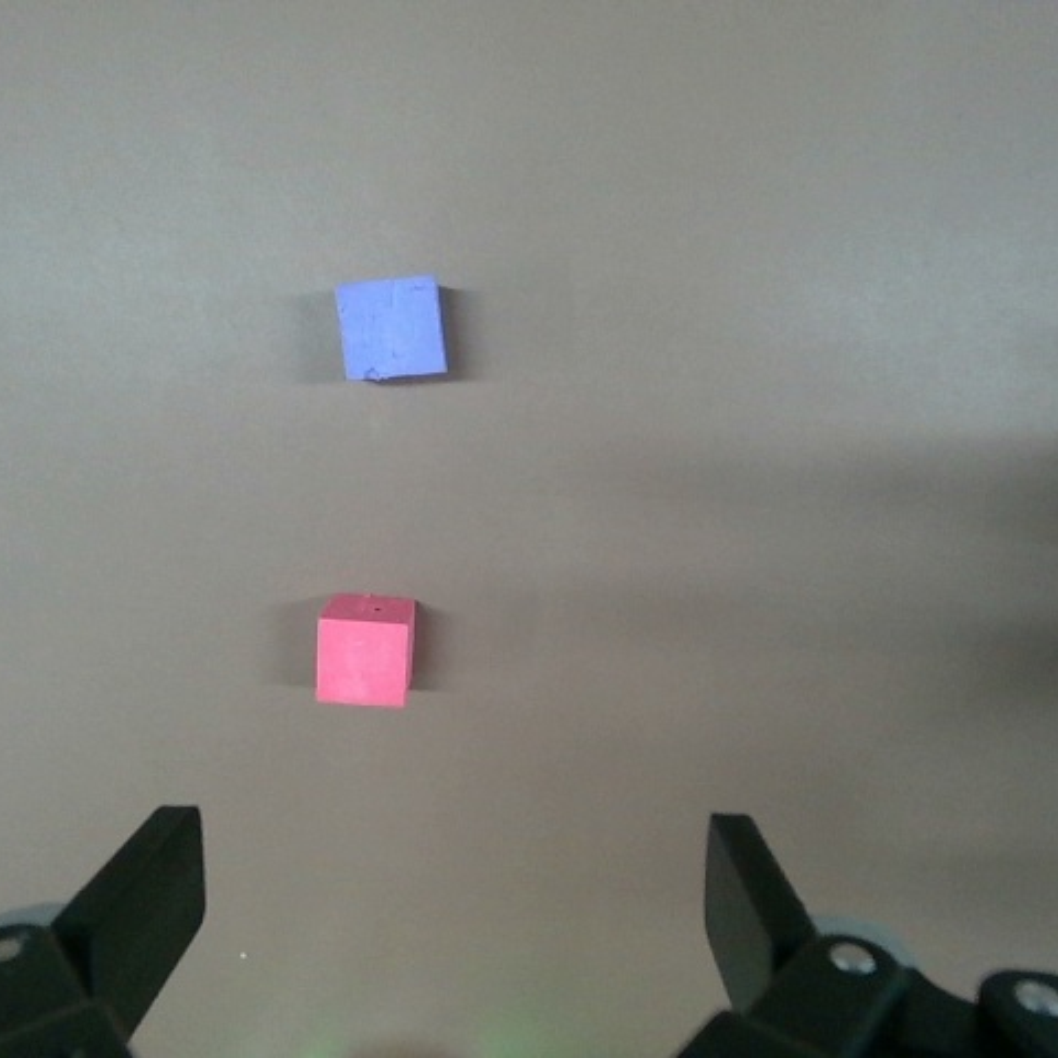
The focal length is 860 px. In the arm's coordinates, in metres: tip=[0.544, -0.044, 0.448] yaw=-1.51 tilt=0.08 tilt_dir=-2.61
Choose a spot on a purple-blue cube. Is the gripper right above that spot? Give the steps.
Purple-blue cube: pixel (395, 329)
Where the gripper would land: (472, 525)
Offset right in the picture ≈ -0.044 m
Offset up in the picture ≈ 0.133 m
Picture right, in the arm's axes = (cos(yaw), sin(yaw)) = (cos(-1.51), sin(-1.51)) = (0.061, -0.998)
Picture up, in the arm's axes = (-sin(yaw), cos(yaw)) = (0.998, 0.061)
Move = offset right × picture right + offset up × picture up = -0.044 × (0.061, -0.998) + 0.133 × (0.998, 0.061) = (0.130, 0.052) m
New position = tip + move = (0.544, -0.044) + (0.130, 0.052) = (0.674, 0.008) m
Distance to move = √(0.130² + 0.052²) = 0.140 m
Lined up (within 0.02 m)? 0.140 ≥ 0.02, so no
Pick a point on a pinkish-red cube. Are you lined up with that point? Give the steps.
Pinkish-red cube: pixel (366, 653)
Where the gripper would land: (472, 525)
Offset right in the picture ≈ -0.072 m
Offset up in the picture ≈ -0.076 m
Picture right, in the arm's axes = (cos(yaw), sin(yaw)) = (cos(-1.51), sin(-1.51)) = (0.061, -0.998)
Picture up, in the arm's axes = (-sin(yaw), cos(yaw)) = (0.998, 0.061)
Move = offset right × picture right + offset up × picture up = -0.072 × (0.061, -0.998) + (-0.076) × (0.998, 0.061) = (-0.080, 0.067) m
New position = tip + move = (0.544, -0.044) + (-0.080, 0.067) = (0.464, 0.023) m
Distance to move = √((-0.080)² + 0.067²) = 0.104 m
Lined up (within 0.02 m)? 0.104 ≥ 0.02, so no
